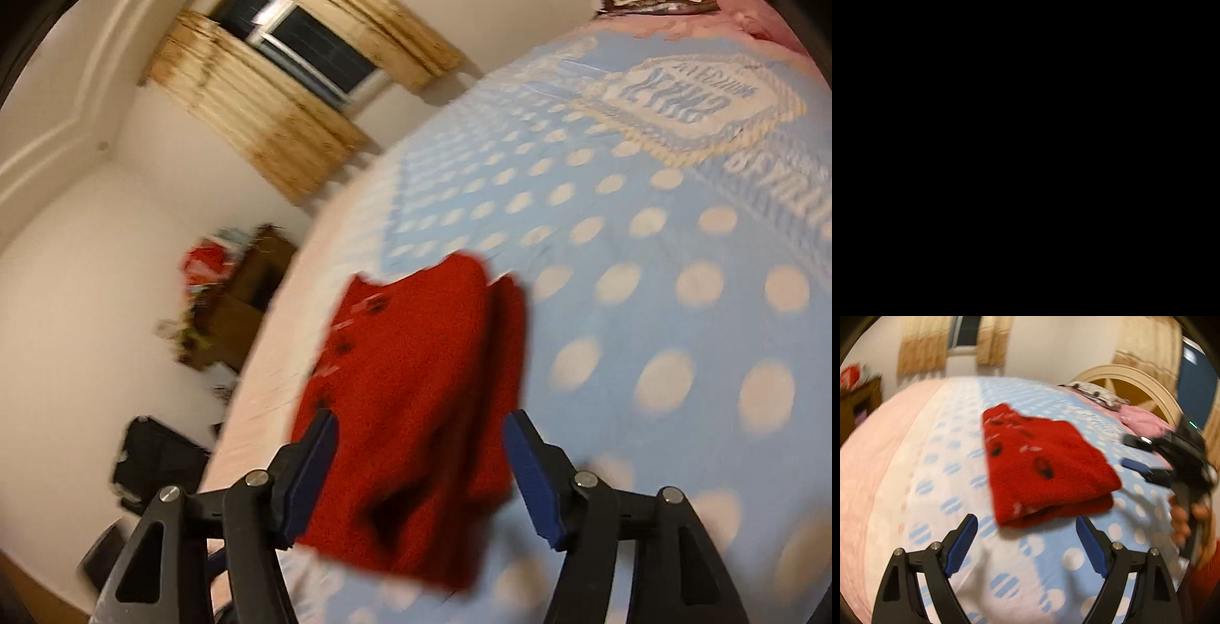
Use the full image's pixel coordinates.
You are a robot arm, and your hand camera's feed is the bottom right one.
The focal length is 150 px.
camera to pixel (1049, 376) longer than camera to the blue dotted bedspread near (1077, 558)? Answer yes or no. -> yes
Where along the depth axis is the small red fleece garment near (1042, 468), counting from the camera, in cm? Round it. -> Maybe 17 centimeters.
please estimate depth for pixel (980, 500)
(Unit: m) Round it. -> That's 0.19 meters.
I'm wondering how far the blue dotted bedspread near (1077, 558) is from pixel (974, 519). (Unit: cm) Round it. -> Roughly 14 centimeters.
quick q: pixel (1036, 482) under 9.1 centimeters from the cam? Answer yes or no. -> no
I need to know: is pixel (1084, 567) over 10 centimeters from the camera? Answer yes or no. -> yes
